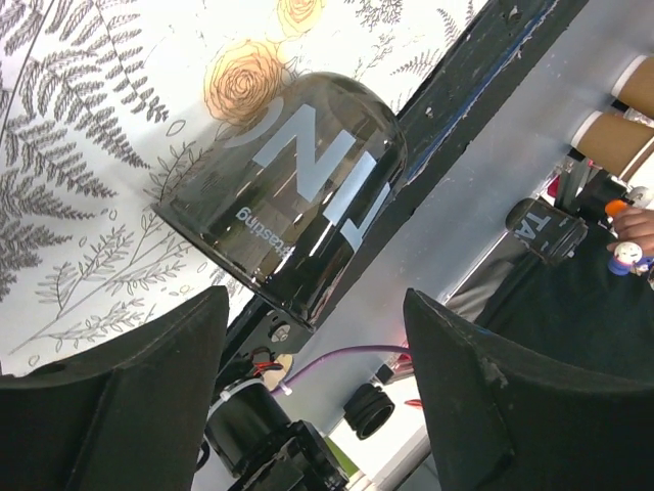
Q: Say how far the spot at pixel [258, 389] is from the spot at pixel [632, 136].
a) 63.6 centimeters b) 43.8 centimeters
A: a)
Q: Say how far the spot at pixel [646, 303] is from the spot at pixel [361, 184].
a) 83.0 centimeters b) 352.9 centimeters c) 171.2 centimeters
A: a)
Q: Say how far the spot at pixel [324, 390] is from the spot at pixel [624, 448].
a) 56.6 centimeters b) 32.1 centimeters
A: a)
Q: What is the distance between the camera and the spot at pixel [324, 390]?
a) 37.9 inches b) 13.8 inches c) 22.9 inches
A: c)
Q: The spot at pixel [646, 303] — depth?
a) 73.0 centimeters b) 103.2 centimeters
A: a)
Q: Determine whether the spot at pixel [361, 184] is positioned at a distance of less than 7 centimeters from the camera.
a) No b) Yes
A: a)
